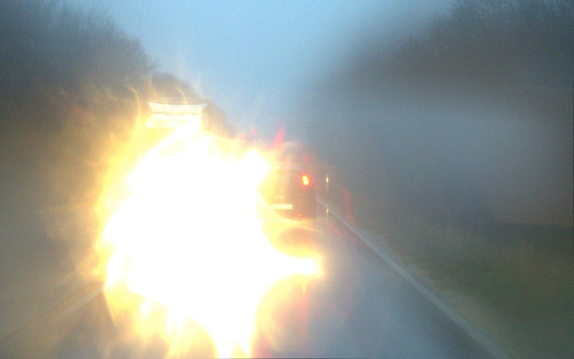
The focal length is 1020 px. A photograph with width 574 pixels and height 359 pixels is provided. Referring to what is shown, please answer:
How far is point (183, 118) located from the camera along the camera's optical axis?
41.1m

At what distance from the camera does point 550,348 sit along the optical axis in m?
8.45

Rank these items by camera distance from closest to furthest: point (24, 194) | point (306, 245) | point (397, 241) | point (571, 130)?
point (397, 241) < point (306, 245) < point (571, 130) < point (24, 194)

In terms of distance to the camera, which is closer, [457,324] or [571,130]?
[457,324]

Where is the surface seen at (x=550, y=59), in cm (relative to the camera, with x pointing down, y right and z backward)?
(-376, 864, -3335)

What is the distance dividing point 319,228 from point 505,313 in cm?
1251

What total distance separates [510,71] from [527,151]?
23.1ft

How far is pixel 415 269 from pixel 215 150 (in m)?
28.7

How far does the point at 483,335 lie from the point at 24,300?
5.02m

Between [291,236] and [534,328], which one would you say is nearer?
[534,328]

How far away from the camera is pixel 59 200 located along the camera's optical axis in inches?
1580

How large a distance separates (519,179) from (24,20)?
1968 centimetres

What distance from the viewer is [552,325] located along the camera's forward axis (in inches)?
365

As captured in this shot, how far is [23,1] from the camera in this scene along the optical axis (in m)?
36.7

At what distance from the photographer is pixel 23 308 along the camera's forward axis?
412 inches

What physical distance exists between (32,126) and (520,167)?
2149 cm

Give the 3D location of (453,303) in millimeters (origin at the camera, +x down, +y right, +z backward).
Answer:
(1443, 1908, -11632)

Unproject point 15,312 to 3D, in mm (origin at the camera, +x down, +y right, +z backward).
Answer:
(1378, -2728, -10384)

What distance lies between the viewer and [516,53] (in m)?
35.4

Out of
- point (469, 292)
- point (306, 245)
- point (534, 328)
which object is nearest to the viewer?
point (534, 328)

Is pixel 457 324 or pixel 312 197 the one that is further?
pixel 312 197

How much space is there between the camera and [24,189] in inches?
1508

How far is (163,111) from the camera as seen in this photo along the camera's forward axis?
140 feet
